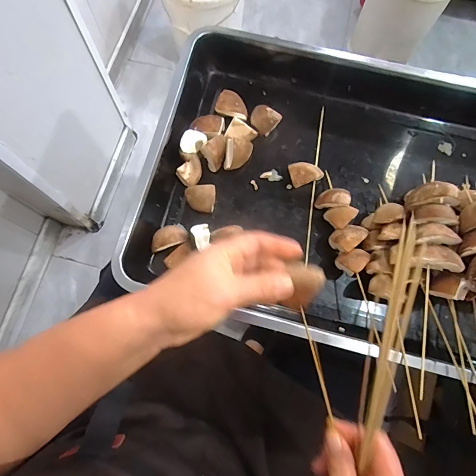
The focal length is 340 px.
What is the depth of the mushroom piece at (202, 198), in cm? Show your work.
Opposite edges: (184, 196), (216, 196)
True size ≈ 4.3 cm
Size in the image = 216 - 184 = 32 px
Depth = focal length × true size / size in the image = 340 × 4.3 / 32 = 45.7 cm
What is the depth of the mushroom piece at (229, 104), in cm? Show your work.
Opposite edges: (214, 107), (247, 114)
True size ≈ 5.1 cm
Size in the image = √((247 - 214)² + (114 - 107)²) = 34 px
Depth = focal length × true size / size in the image = 340 × 5.1 / 34 = 51.0 cm
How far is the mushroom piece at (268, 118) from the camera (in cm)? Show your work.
Opposite edges: (277, 111), (258, 134)
True size ≈ 4.3 cm
Size in the image = √((277 - 258)² + (134 - 111)²) = 30 px
Depth = focal length × true size / size in the image = 340 × 4.3 / 30 = 48.7 cm
